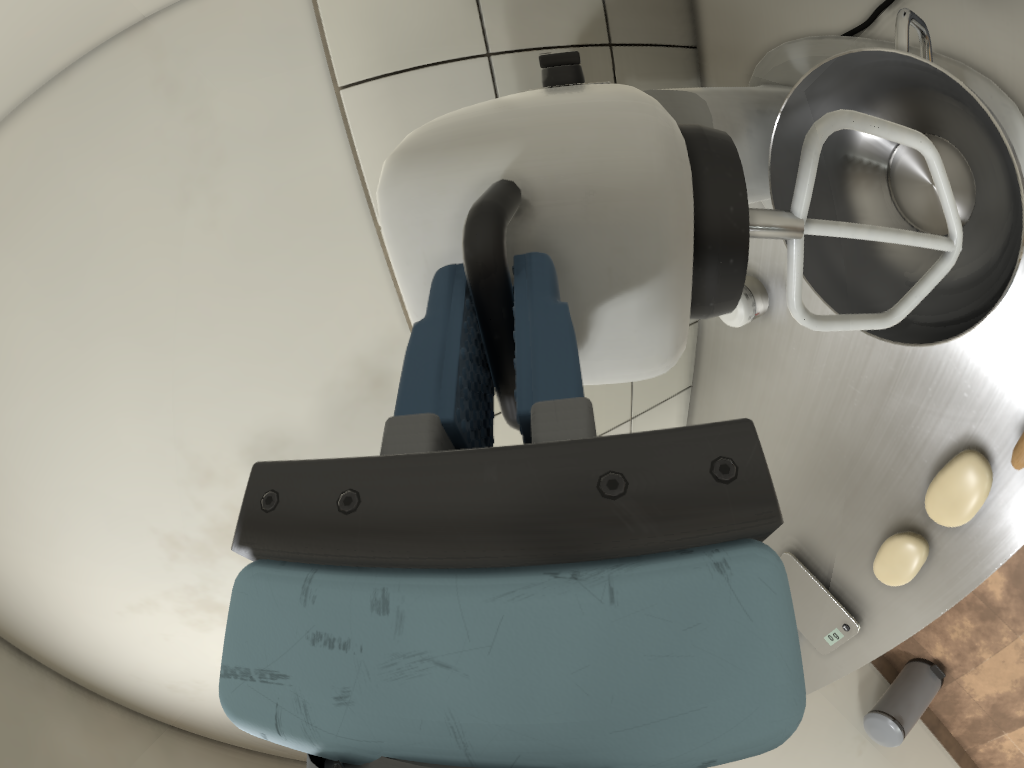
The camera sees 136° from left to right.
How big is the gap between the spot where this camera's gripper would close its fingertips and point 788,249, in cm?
14.4

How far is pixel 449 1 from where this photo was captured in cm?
29.3

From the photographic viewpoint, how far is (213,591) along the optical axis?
543 millimetres

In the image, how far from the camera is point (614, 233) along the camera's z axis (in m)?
0.12

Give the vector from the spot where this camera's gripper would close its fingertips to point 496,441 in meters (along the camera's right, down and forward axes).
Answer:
(-0.020, 0.107, 0.494)

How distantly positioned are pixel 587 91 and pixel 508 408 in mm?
130

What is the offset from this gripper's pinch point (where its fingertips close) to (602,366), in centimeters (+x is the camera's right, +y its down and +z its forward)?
(3.6, 1.7, 2.7)

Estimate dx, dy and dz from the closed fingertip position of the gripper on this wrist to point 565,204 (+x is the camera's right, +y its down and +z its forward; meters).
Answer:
(0.018, -0.029, -0.010)

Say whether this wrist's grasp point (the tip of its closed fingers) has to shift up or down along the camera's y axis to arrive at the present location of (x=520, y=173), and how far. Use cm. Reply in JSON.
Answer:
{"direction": "up", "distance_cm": 3.9}

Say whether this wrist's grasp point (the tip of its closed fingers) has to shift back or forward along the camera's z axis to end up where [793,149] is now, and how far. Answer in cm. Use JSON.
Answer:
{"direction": "forward", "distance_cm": 13.1}

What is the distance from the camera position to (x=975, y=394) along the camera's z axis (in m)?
0.27

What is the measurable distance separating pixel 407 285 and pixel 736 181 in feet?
0.42

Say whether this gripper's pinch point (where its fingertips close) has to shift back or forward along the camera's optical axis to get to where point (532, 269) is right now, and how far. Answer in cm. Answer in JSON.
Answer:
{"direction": "back", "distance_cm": 2.2}

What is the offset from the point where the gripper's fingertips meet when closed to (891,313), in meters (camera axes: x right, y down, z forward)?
(0.208, -0.015, 0.040)

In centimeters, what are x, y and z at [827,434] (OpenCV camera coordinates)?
(45.1, 7.2, 50.2)

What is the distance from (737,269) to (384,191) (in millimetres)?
131

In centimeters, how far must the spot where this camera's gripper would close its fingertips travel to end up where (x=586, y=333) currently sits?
3.4

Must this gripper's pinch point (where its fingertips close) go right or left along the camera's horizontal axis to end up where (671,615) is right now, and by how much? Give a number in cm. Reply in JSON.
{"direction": "right", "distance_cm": 2.4}

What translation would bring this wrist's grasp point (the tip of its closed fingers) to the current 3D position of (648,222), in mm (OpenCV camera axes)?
(43, -25, -10)

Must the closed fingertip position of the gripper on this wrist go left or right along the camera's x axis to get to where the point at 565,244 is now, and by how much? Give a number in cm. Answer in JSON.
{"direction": "right", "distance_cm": 1.9}
